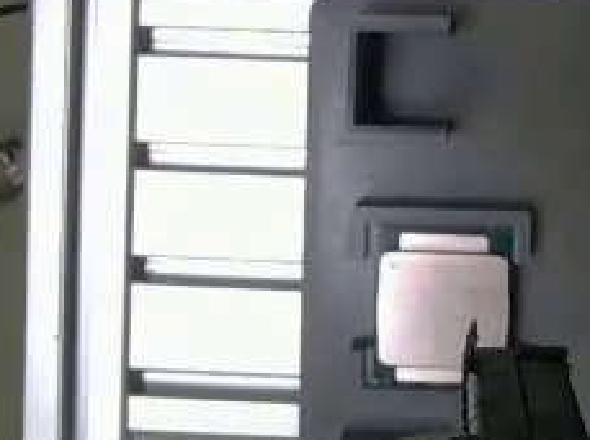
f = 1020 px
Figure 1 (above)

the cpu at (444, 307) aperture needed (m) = 0.044
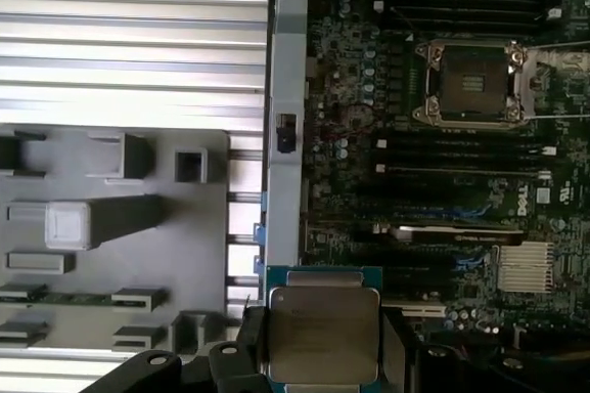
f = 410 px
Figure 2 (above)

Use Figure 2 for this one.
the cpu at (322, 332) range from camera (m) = 0.156
